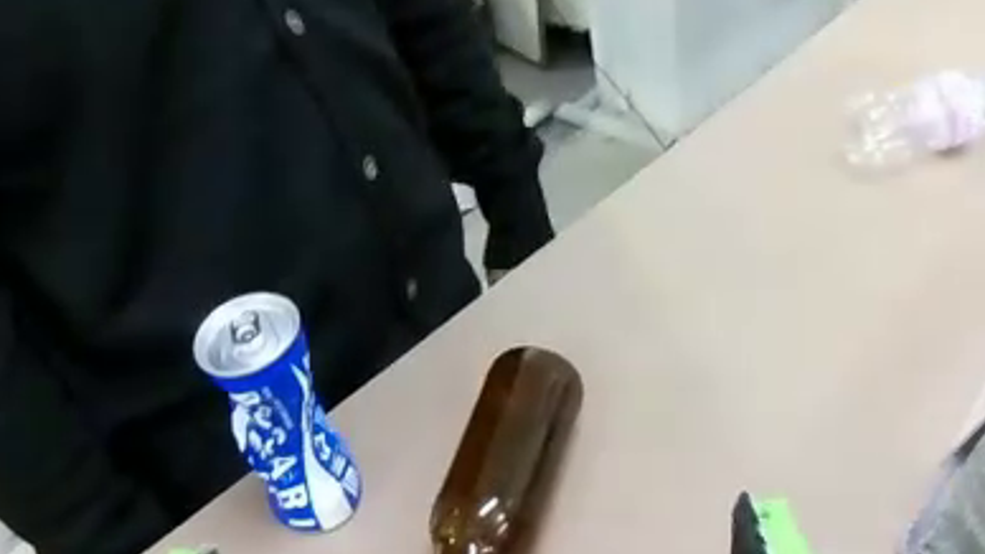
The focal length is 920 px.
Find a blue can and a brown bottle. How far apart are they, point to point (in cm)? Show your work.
Blue can: pixel (247, 341), depth ≈ 41.7 cm
Brown bottle: pixel (501, 473), depth ≈ 43.0 cm
Gap in the image plane ≈ 13.3 cm
Depth gap = 43.0 − 41.7 = 1.3 cm
Total distance = √(gap in the image plane² + depth gap²) = √(13.3² + 1.3²) = 13.4 cm
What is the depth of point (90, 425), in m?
0.51
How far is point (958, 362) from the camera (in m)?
0.48
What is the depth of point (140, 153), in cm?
45.3
